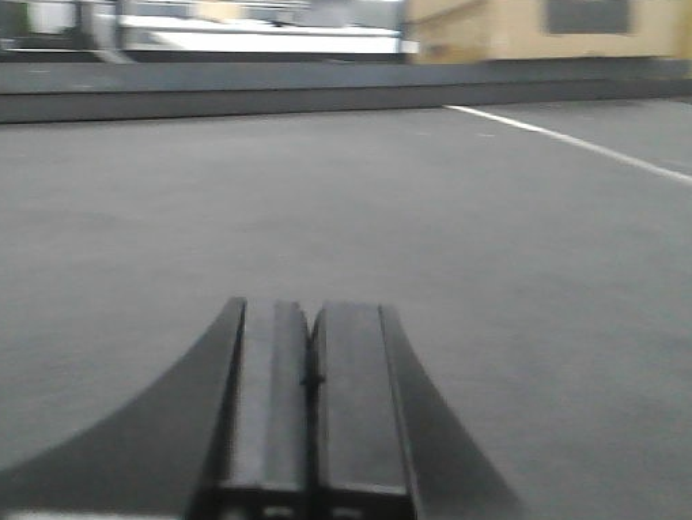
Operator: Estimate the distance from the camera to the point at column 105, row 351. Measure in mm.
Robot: 387 mm
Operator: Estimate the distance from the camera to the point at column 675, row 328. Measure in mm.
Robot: 485 mm
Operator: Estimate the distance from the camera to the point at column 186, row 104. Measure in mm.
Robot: 986 mm
